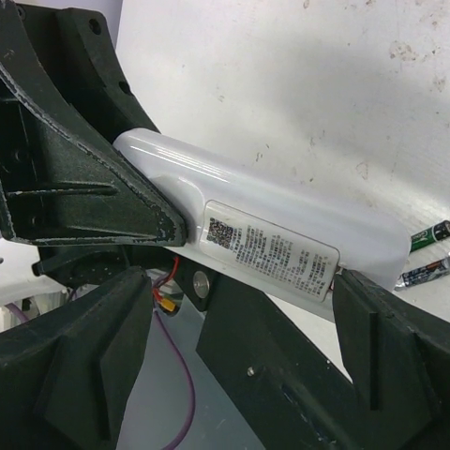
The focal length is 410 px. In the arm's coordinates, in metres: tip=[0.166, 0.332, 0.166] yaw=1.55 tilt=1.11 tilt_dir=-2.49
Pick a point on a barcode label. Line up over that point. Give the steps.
Barcode label: at (242, 239)
Going straight down, the gripper lands at: (271, 269)
Offset right in the image ~ -0.009 m
Offset up in the image ~ 0.012 m
Image right, in the arm's axes = (cos(yaw), sin(yaw)) = (cos(1.55), sin(1.55)) = (0.021, 1.000)
Image up, in the arm's axes = (-sin(yaw), cos(yaw)) = (-1.000, 0.021)
Move = offset right * image right + offset up * image up = -0.009 * (0.021, 1.000) + 0.012 * (-1.000, 0.021) = (-0.012, -0.009) m
Target = tip + move = (0.166, 0.332) + (-0.012, -0.009) = (0.154, 0.323) m
Length of the move = sqrt((-0.012)**2 + (-0.009)**2) = 0.015 m
Lined up before moving (within 0.02 m)? 0.015 < 0.02, so yes
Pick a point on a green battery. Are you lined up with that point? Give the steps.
Green battery: at (435, 233)
Going straight down, the gripper lands at: (271, 269)
Offset right in the image ~ -0.003 m
Offset up in the image ~ 0.004 m
Image right, in the arm's axes = (cos(yaw), sin(yaw)) = (cos(1.55), sin(1.55)) = (0.021, 1.000)
Image up, in the arm's axes = (-sin(yaw), cos(yaw)) = (-1.000, 0.021)
Move = offset right * image right + offset up * image up = -0.003 * (0.021, 1.000) + 0.004 * (-1.000, 0.021) = (-0.004, -0.003) m
Target = tip + move = (0.166, 0.332) + (-0.004, -0.003) = (0.162, 0.329) m
Length of the move = sqrt((-0.004)**2 + (-0.003)**2) = 0.005 m
Lined up (within 0.02 m)? 0.005 < 0.02, so yes
